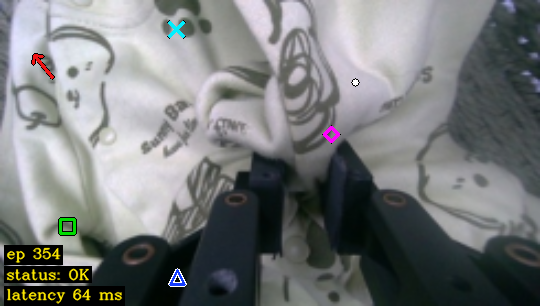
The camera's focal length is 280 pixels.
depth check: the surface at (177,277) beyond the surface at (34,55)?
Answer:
no
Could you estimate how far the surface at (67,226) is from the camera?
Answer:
~12.2 cm
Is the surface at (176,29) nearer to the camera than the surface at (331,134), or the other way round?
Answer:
the surface at (331,134)
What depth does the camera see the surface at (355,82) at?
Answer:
~8.6 cm
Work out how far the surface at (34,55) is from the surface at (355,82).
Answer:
~13.2 cm
